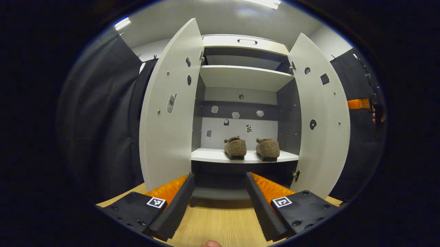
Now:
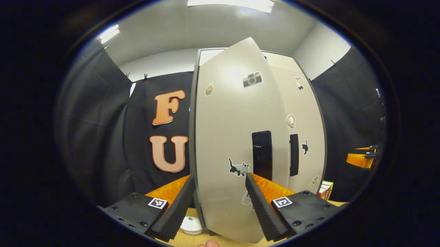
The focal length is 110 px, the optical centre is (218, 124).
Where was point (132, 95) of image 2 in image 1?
[141, 72]
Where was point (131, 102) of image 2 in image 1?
[139, 77]
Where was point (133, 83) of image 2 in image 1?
[143, 62]
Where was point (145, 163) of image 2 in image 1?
hidden
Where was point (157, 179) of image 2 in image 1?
hidden
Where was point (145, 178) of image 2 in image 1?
hidden
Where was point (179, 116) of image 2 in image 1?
hidden
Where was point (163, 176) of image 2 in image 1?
hidden
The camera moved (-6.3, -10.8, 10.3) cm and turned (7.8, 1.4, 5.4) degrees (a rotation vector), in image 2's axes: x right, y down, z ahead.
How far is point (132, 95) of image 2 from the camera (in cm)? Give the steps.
Match in image 1: (141, 72)
Lens distortion: too large to triangulate
Depth ≈ 76.3 cm
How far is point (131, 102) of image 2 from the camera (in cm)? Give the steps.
Match in image 1: (139, 77)
Lens distortion: too large to triangulate
Depth ≈ 74.2 cm
